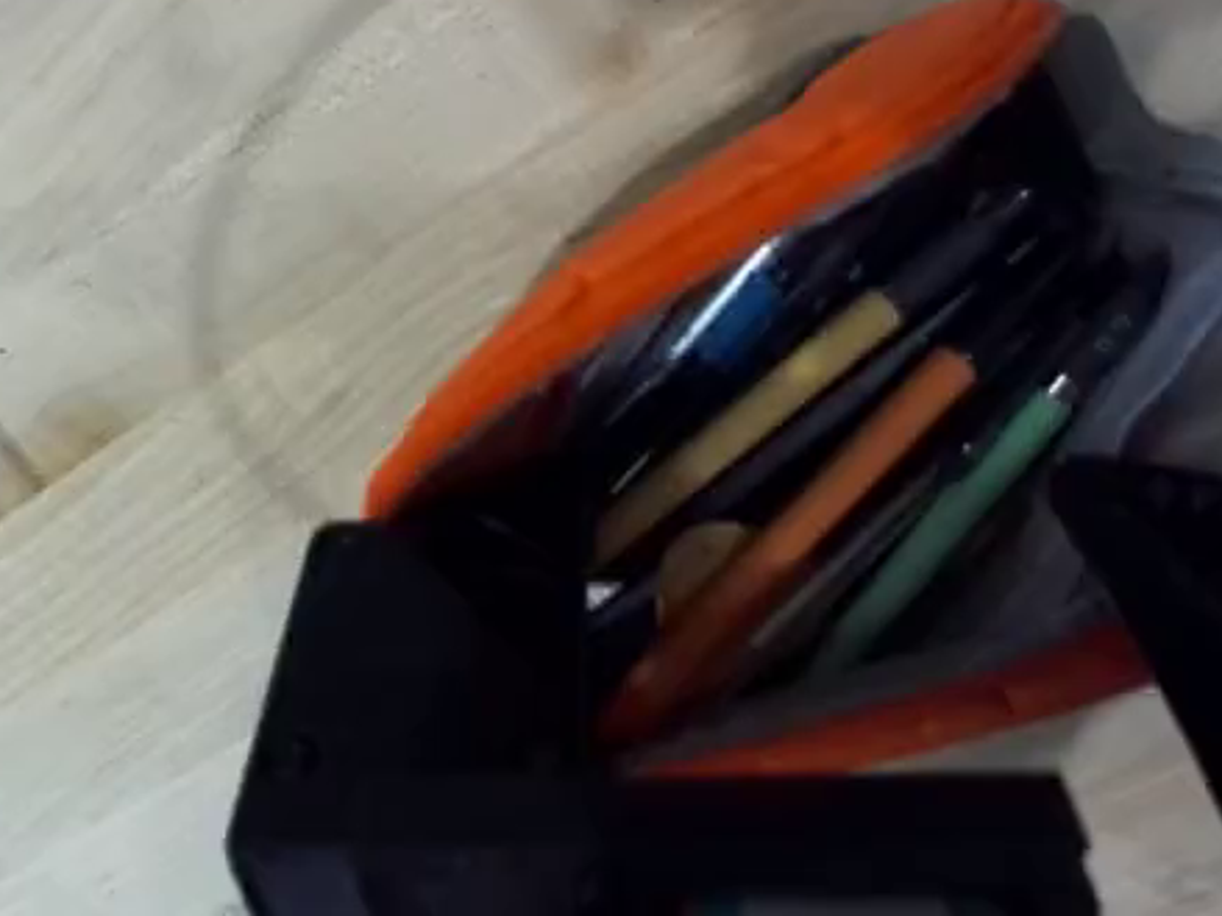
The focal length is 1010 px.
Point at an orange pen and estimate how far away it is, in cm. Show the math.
Pixel: (680, 669)
Opposite edges: (613, 742), (1067, 248)
Apparent size = √((1067 − 613)² + (742 − 248)²) = 671 px
Actual size ≈ 14.0 cm
Depth = focal length × actual size / apparent size = 1010 × 14.0 / 671 = 21.1 cm
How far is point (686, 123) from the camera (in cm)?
23.7
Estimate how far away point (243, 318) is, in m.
0.263
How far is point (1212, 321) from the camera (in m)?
0.202
